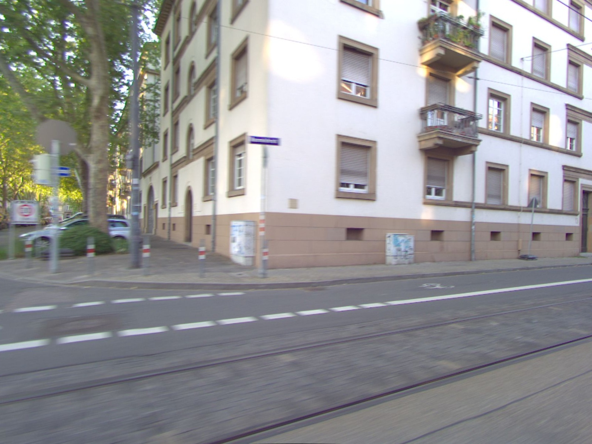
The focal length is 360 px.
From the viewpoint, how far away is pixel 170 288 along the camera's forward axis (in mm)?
8005

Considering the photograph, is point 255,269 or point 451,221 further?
point 451,221

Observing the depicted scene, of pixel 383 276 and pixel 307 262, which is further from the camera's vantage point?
pixel 307 262

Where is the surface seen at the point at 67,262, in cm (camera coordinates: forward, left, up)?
(1068, 668, -115)

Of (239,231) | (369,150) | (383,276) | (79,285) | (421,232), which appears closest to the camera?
(79,285)

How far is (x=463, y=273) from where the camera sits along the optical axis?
11.3 meters

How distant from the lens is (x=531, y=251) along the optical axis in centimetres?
1740

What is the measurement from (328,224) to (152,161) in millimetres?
20579

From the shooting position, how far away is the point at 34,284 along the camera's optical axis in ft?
25.7

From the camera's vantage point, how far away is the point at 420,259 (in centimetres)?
1398

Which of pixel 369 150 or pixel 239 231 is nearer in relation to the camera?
pixel 239 231

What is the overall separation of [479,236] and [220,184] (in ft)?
37.9

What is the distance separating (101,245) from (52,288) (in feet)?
19.4

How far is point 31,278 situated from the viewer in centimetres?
878

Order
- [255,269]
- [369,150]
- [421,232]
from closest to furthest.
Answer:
[255,269]
[369,150]
[421,232]

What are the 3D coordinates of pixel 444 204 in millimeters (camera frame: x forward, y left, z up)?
(15078, -6142, 683)

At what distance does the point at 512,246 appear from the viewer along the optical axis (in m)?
17.5

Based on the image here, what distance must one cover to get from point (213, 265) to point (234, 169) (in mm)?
4520

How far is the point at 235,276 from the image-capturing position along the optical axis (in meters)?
9.06

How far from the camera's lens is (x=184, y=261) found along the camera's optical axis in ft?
36.6

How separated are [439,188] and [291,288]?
9.99 m

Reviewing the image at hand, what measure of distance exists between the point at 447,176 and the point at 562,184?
10.1 meters

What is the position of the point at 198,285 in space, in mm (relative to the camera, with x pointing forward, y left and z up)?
(8366, 2234, -1406)
